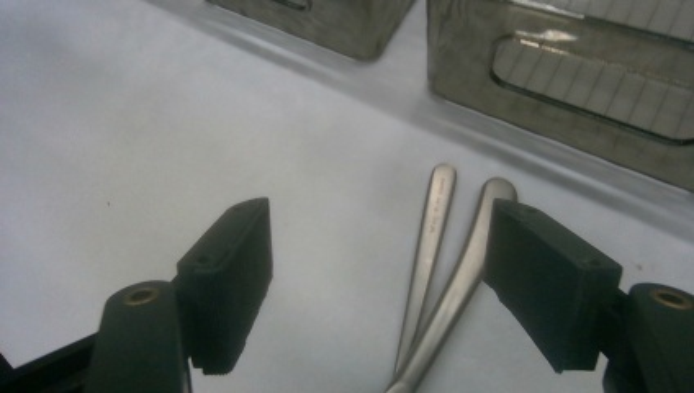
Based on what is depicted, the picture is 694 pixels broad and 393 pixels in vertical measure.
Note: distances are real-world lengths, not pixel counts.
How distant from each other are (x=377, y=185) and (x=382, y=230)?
25mm

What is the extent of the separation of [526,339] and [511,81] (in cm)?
11.7

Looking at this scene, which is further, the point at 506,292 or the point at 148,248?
the point at 148,248

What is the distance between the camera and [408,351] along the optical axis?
0.538 feet

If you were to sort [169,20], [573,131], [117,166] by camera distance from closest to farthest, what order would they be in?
[573,131] → [117,166] → [169,20]

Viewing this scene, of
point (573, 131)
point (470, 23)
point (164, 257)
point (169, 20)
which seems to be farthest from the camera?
point (169, 20)

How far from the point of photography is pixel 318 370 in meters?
0.172

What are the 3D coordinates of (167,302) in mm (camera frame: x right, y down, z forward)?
(-32, 19, 63)

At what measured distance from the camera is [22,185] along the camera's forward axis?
0.803ft

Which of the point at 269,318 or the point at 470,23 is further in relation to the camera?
the point at 269,318

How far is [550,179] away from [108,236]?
10.05 inches

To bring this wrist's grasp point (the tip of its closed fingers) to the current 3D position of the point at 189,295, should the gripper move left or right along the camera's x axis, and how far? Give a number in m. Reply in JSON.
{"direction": "left", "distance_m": 0.038}

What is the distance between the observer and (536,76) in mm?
150

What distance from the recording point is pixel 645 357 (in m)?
0.054

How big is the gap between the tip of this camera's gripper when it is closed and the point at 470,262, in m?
0.081

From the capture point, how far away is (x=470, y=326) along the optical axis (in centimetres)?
16.5

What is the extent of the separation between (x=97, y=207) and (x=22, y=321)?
7.8cm

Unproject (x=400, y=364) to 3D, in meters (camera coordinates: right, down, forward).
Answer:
(0.025, 0.077, 0.164)

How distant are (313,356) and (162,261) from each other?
0.342ft

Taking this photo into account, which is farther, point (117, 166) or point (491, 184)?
point (117, 166)

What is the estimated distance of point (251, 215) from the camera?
87mm

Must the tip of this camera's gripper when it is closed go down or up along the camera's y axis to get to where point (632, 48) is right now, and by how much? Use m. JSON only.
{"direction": "up", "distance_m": 0.055}

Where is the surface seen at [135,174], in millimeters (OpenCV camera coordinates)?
(-137, -14, 229)

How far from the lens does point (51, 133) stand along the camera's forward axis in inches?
10.01

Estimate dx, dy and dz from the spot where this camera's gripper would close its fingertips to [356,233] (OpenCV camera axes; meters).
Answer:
(-0.004, 0.013, 0.077)

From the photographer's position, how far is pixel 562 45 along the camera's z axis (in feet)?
0.425

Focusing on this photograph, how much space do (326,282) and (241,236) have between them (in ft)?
0.372
